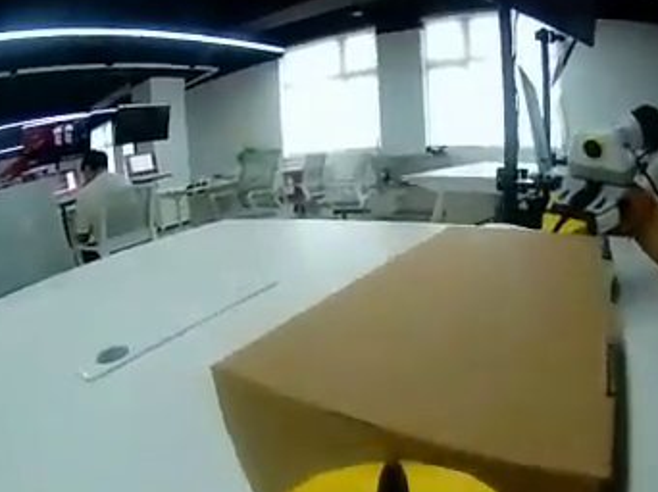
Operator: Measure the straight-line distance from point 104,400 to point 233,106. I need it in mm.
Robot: 6076
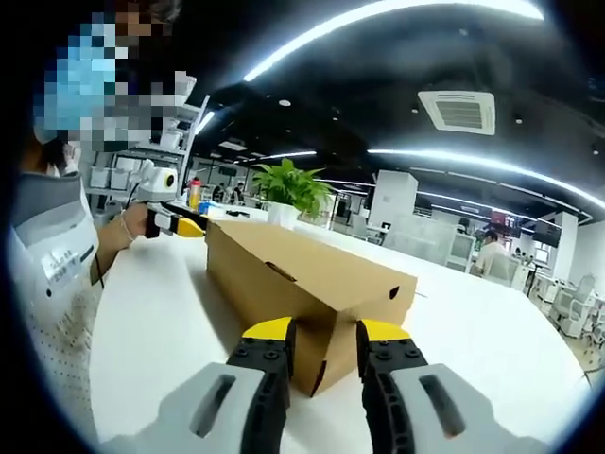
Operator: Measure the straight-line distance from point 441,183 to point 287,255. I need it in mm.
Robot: 5966
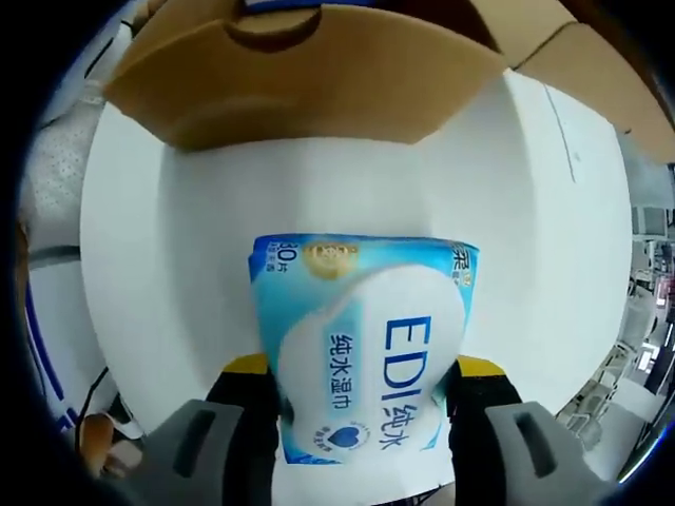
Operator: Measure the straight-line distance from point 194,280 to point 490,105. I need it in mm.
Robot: 268
